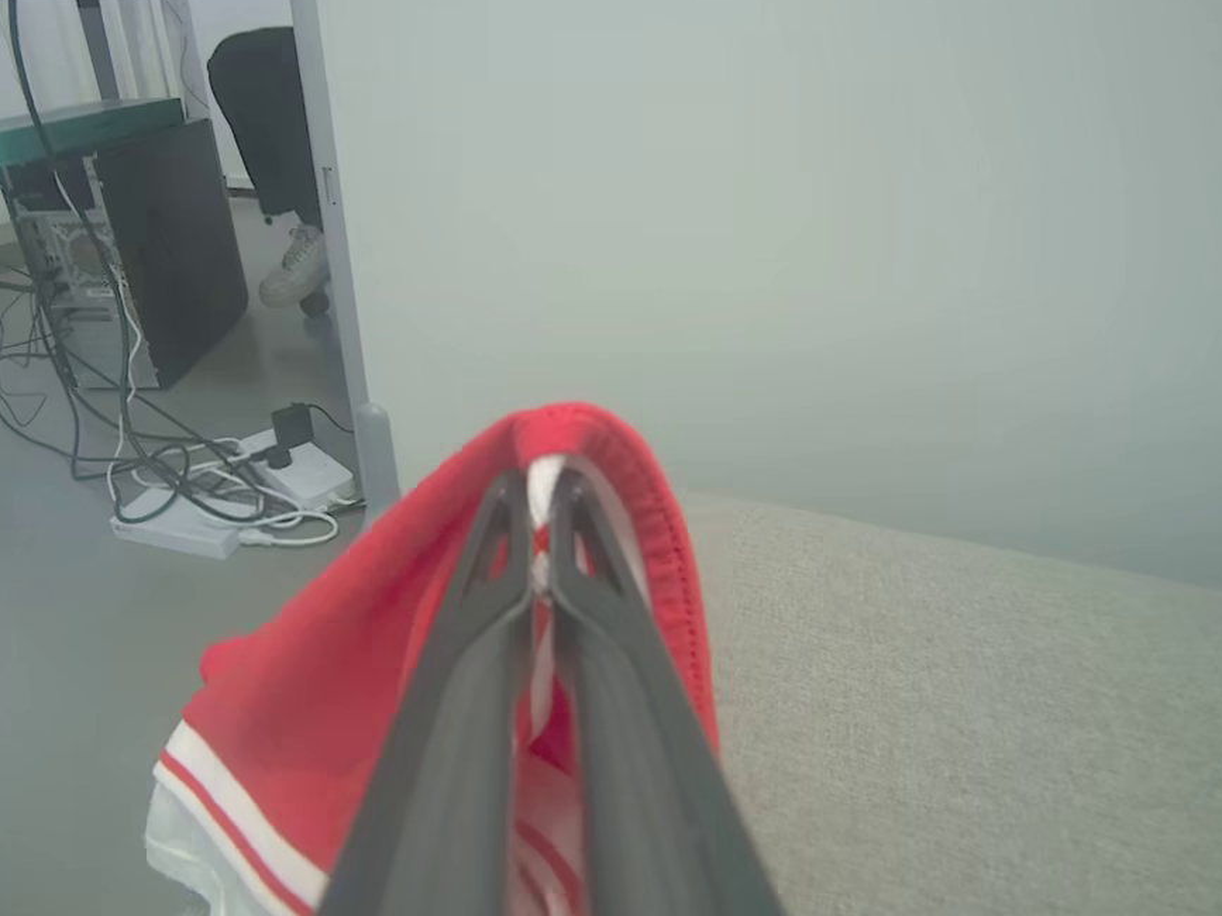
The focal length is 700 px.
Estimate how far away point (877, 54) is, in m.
0.508
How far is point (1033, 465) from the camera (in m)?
0.614
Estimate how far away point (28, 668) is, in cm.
80.6
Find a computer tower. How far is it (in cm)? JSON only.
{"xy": [148, 192], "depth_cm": 136.8}
